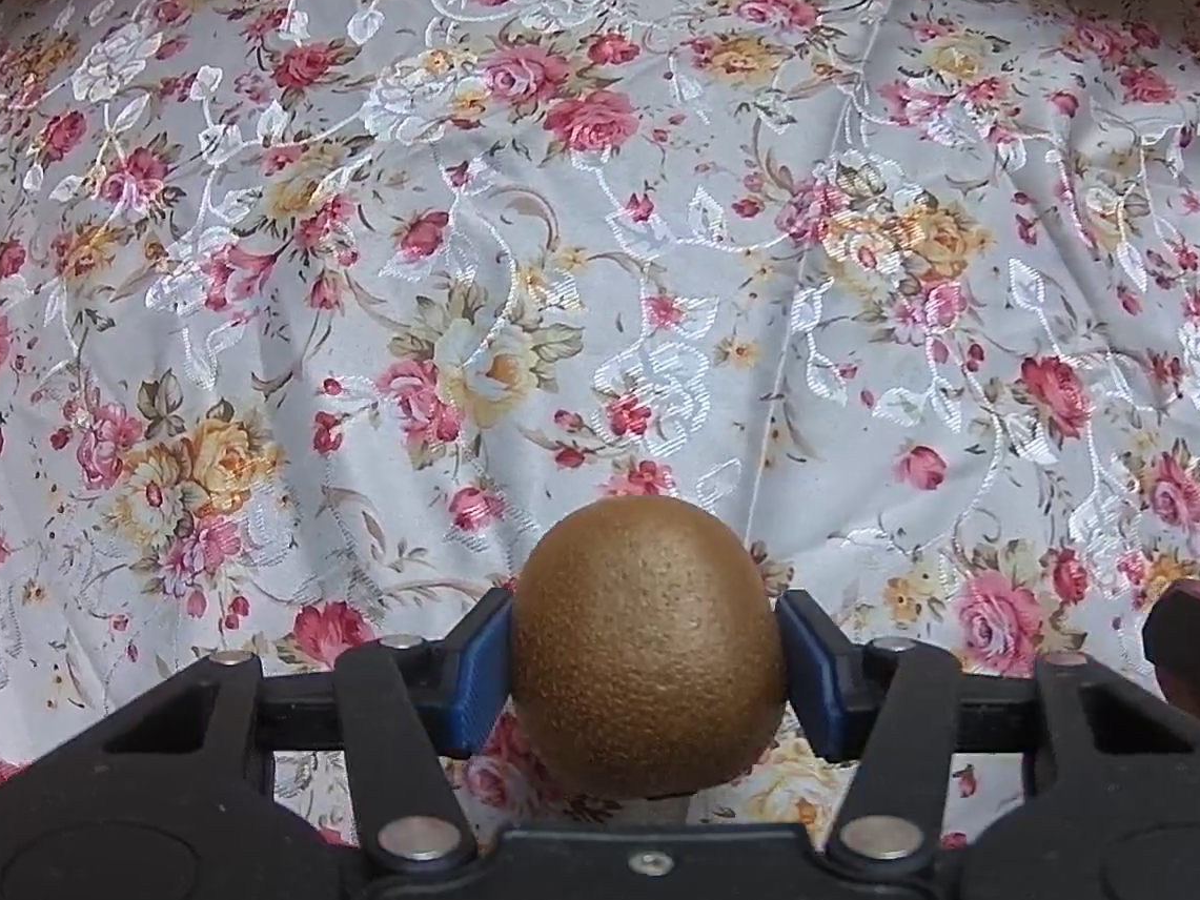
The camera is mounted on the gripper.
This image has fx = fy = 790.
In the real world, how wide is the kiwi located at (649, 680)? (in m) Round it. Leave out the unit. 0.04
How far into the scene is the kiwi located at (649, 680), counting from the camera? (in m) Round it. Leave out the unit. 0.12
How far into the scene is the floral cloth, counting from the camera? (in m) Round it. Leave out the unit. 0.24
